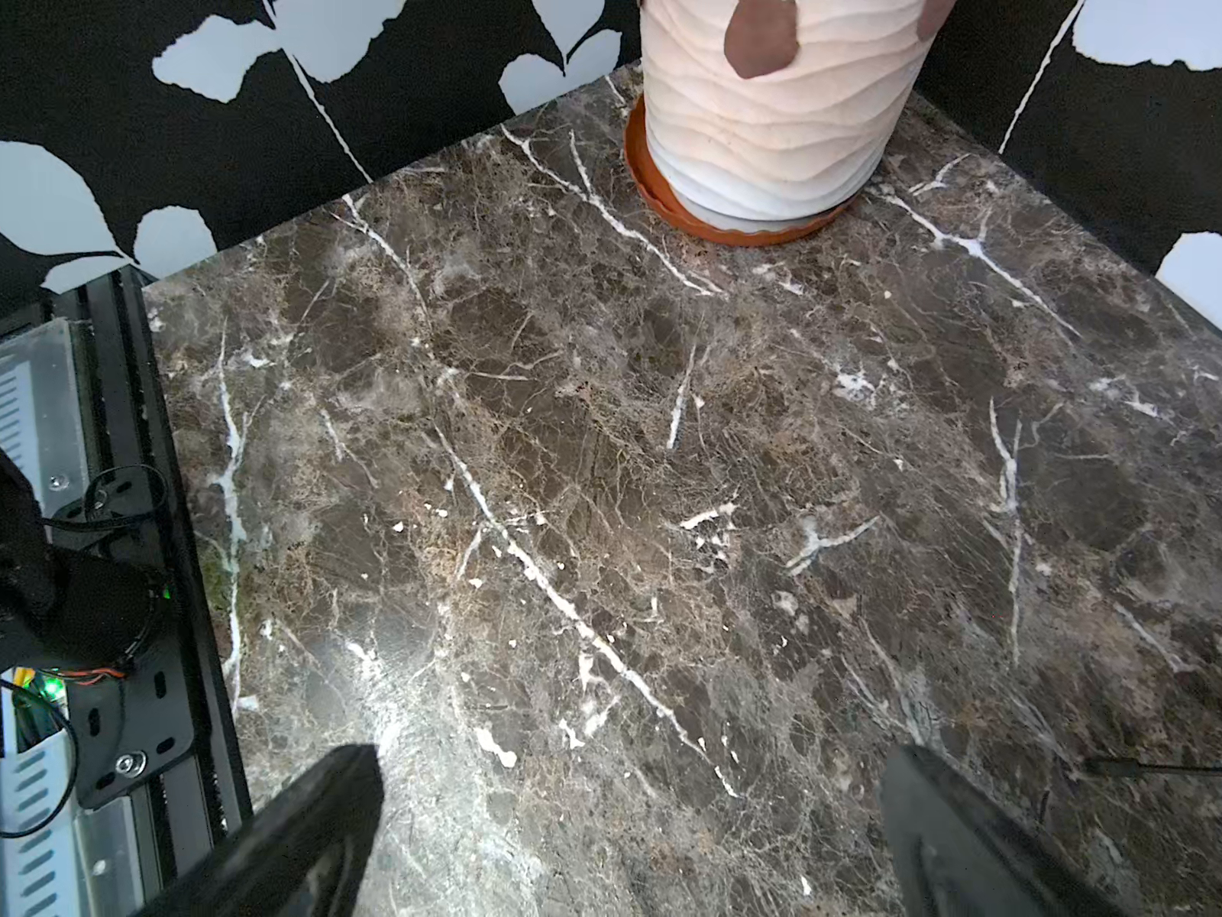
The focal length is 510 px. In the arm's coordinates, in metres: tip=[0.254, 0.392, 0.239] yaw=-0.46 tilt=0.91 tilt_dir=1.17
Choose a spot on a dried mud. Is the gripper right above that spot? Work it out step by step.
Dried mud: pixel (759, 40)
Spot straight below the gripper: (655, 746)
Error right in the picture ~ 0.070 m
Error up in the picture ~ 0.332 m
Picture right, in the arm's axes = (cos(yaw), sin(yaw)) = (cos(-0.46), sin(-0.46)) = (0.896, -0.444)
Picture up, in the arm's axes = (-sin(yaw), cos(yaw)) = (0.444, 0.896)
Move = error right * picture right + error up * picture up = 0.070 * (0.896, -0.444) + 0.332 * (0.444, 0.896) = (0.210, 0.266) m
New position = tip + move = (0.254, 0.392) + (0.210, 0.266) = (0.464, 0.658) m
Distance to move = sqrt(0.210**2 + 0.266**2) = 0.339 m
Lined up (within 0.02 m)? 0.339 >= 0.02, so no
